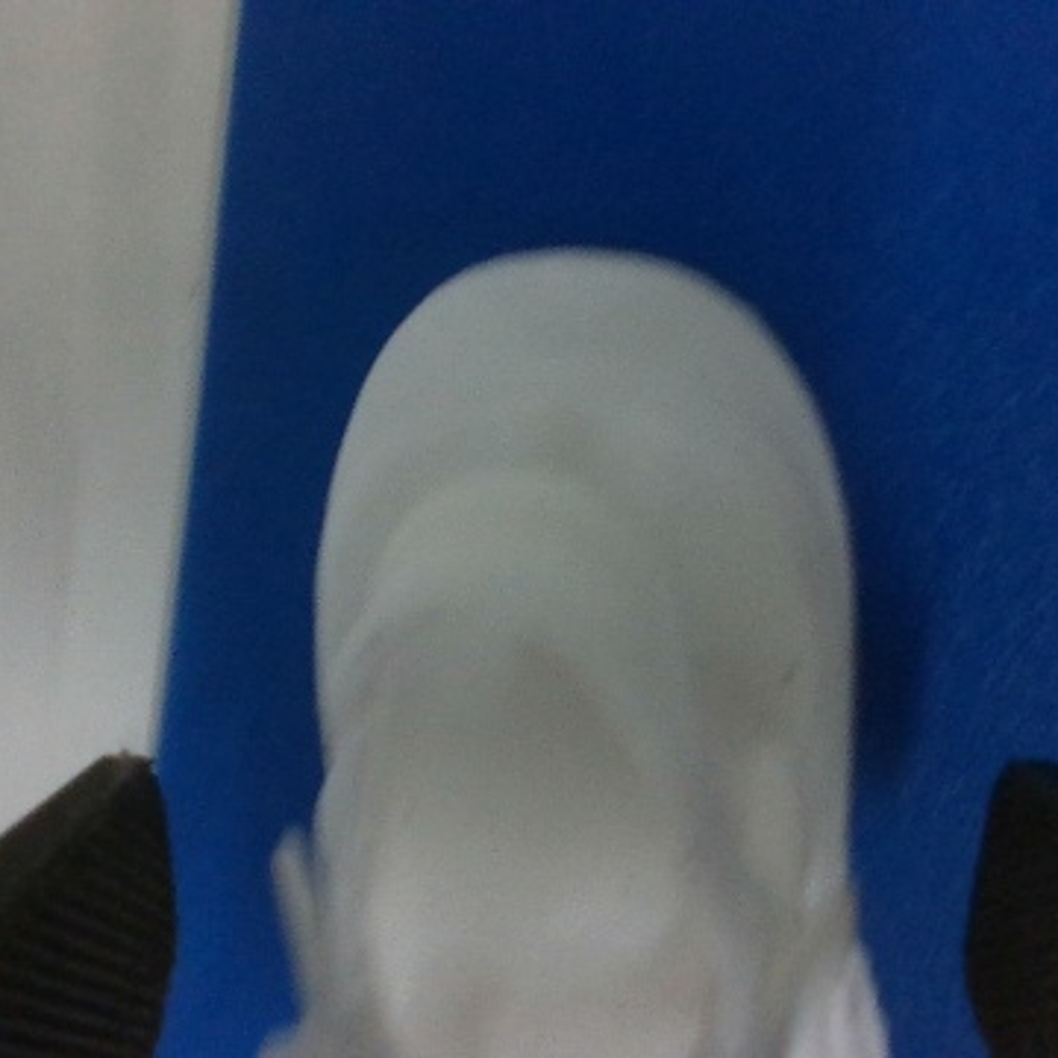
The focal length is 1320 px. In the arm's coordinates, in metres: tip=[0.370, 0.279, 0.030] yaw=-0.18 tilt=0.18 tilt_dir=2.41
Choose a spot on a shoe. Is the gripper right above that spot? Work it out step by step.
Shoe: at (577, 589)
Spot straight below the gripper: (553, 894)
Gap right in the image ≈ 0.001 m
Gap up in the image ≈ 0.027 m
Image right, in the arm's axes = (cos(yaw), sin(yaw)) = (cos(-0.18), sin(-0.18)) = (0.984, -0.179)
Image up, in the arm's axes = (-sin(yaw), cos(yaw)) = (0.179, 0.984)
Move = gap right · image right + gap up · image up = 0.001 · (0.984, -0.179) + 0.027 · (0.179, 0.984) = (0.006, 0.026) m
Goal = tip + move = (0.370, 0.279) + (0.006, 0.026) = (0.376, 0.305) m
Length of the move = √(0.006² + 0.026²) = 0.027 m
Lined up (within 0.02 m)? 0.027 ≥ 0.02, so no
